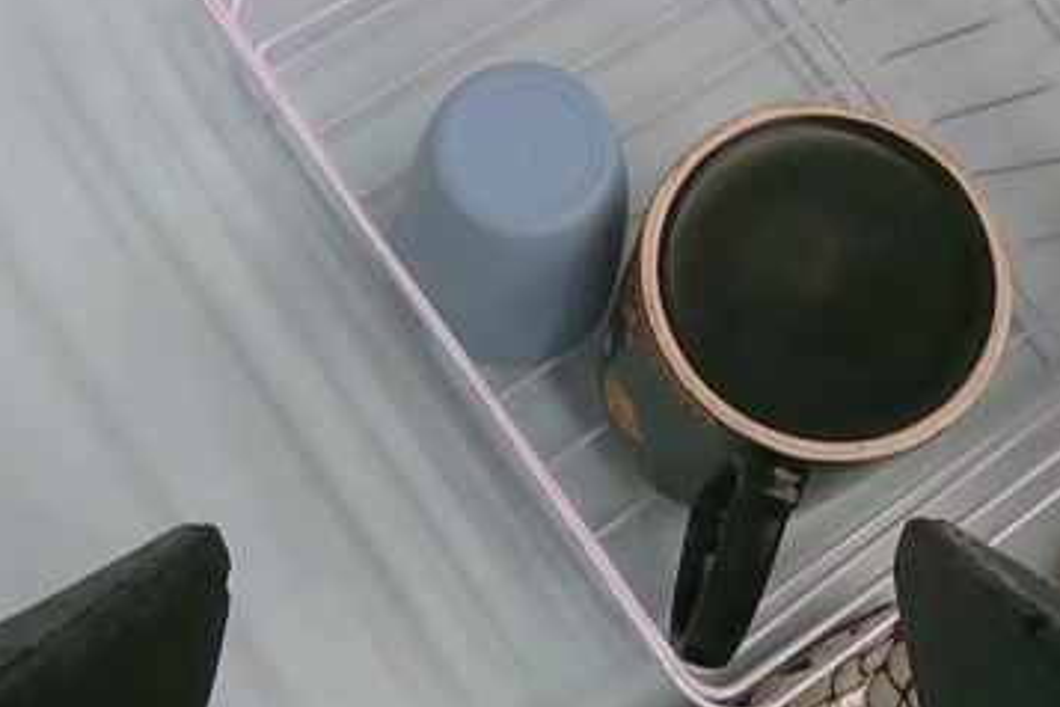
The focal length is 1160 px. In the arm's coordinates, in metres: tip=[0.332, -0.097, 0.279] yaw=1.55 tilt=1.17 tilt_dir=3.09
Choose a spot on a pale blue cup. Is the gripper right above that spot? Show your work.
Pale blue cup: pixel (512, 227)
Spot straight below the gripper: (510, 678)
Offset right in the image ≈ -0.002 m
Offset up in the image ≈ 0.111 m
Image right, in the arm's axes = (cos(yaw), sin(yaw)) = (cos(1.55), sin(1.55)) = (0.021, 1.000)
Image up, in the arm's axes = (-sin(yaw), cos(yaw)) = (-1.000, 0.021)
Move = offset right · image right + offset up · image up = -0.002 · (0.021, 1.000) + 0.111 · (-1.000, 0.021) = (-0.111, 0.000) m
Goal = tip + move = (0.332, -0.097) + (-0.111, 0.000) = (0.221, -0.097) m
Distance to move = √((-0.111)² + 0.000²) = 0.111 m
Lined up (within 0.02 m)? 0.111 ≥ 0.02, so no
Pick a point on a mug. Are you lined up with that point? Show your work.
Mug: pixel (809, 328)
Spot straight below the gripper: (510, 678)
Offset right in the image ≈ 0.077 m
Offset up in the image ≈ 0.085 m
Image right, in the arm's axes = (cos(yaw), sin(yaw)) = (cos(1.55), sin(1.55)) = (0.021, 1.000)
Image up, in the arm's axes = (-sin(yaw), cos(yaw)) = (-1.000, 0.021)
Move = offset right · image right + offset up · image up = 0.077 · (0.021, 1.000) + 0.085 · (-1.000, 0.021) = (-0.083, 0.079) m
Goal = tip + move = (0.332, -0.097) + (-0.083, 0.079) = (0.249, -0.018) m
Distance to move = √((-0.083)² + 0.079²) = 0.115 m
Lined up (within 0.02 m)? 0.115 ≥ 0.02, so no
